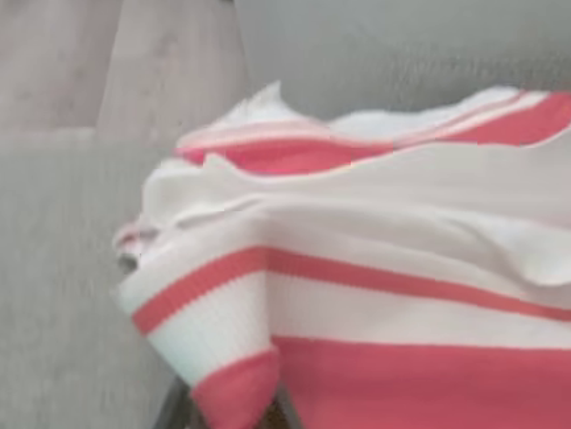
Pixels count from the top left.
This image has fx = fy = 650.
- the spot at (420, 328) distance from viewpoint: 0.142 m.
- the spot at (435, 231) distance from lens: 0.156 m.
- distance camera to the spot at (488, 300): 0.150 m.
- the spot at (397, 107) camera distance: 0.471 m.
